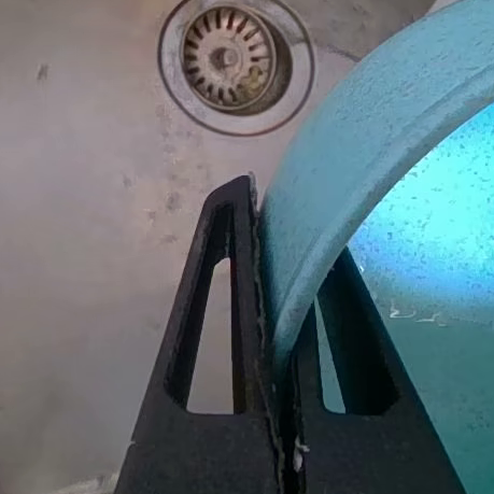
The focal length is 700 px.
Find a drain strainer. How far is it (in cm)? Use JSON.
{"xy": [235, 44], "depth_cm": 48.8}
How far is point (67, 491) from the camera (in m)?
0.428
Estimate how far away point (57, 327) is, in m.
0.444
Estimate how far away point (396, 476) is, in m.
0.075
